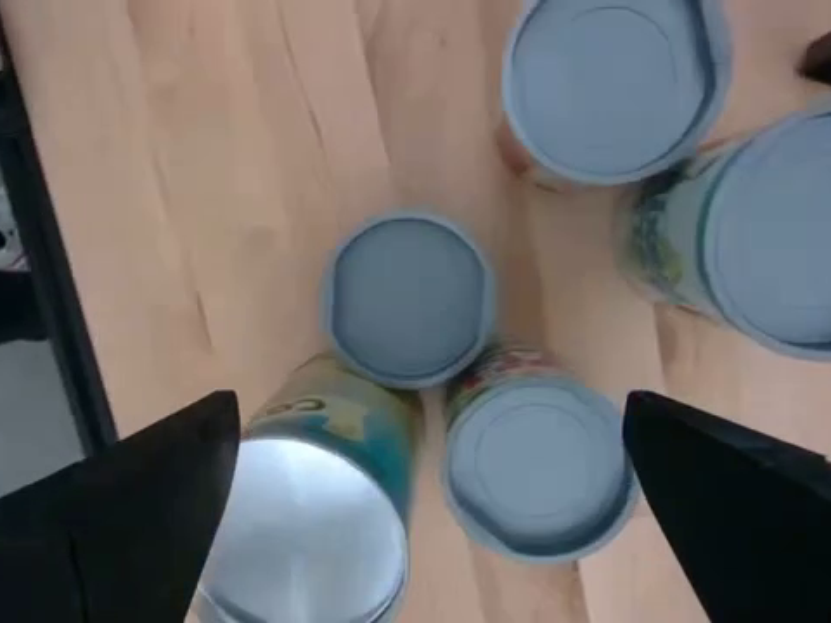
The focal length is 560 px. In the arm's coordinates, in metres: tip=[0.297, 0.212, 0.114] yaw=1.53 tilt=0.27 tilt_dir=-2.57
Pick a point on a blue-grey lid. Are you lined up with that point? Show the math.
Blue-grey lid: pixel (409, 301)
Going straight down, the gripper lands at: (458, 329)
Offset right in the picture ≈ -0.018 m
Offset up in the picture ≈ 0.010 m
Picture right, in the arm's axes = (cos(yaw), sin(yaw)) = (cos(1.53), sin(1.53)) = (0.041, 0.999)
Picture up, in the arm's axes = (-sin(yaw), cos(yaw)) = (-0.999, 0.041)
Move = offset right × picture right + offset up × picture up = -0.018 × (0.041, 0.999) + 0.010 × (-0.999, 0.041) = (-0.011, -0.018) m
Goal = tip + move = (0.297, 0.212) + (-0.011, -0.018) = (0.286, 0.194) m
Length of the move = √((-0.011)² + (-0.018)²) = 0.021 m
Lined up (within 0.02 m)? 0.021 ≥ 0.02, so no
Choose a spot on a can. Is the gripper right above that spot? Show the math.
Can: pixel (781, 236)
Going straight down, the gripper lands at: (458, 329)
Offset right in the picture ≈ 0.084 m
Offset up in the picture ≈ 0.034 m
Picture right, in the arm's axes = (cos(yaw), sin(yaw)) = (cos(1.53), sin(1.53)) = (0.041, 0.999)
Picture up, in the arm's axes = (-sin(yaw), cos(yaw)) = (-0.999, 0.041)
Move = offset right × picture right + offset up × picture up = 0.084 × (0.041, 0.999) + 0.034 × (-0.999, 0.041) = (-0.031, 0.085) m
Goal = tip + move = (0.297, 0.212) + (-0.031, 0.085) = (0.266, 0.297) m
Length of the move = √((-0.031)² + 0.085²) = 0.090 m
Lined up (within 0.02 m)? 0.090 ≥ 0.02, so no
